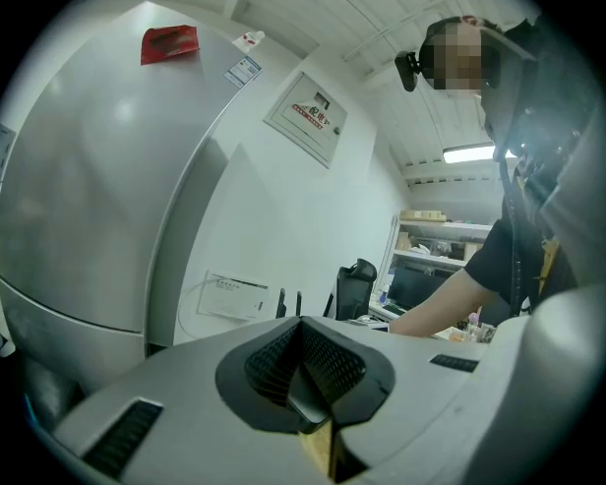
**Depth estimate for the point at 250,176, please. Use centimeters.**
approximately 63.2 centimeters

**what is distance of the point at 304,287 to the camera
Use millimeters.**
approximately 891 millimeters

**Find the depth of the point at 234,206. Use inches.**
approximately 24.2 inches

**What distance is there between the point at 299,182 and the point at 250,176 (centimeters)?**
approximately 26.9 centimeters

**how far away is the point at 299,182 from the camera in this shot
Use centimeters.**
approximately 77.7 centimeters

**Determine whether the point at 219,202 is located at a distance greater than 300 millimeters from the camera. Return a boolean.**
true

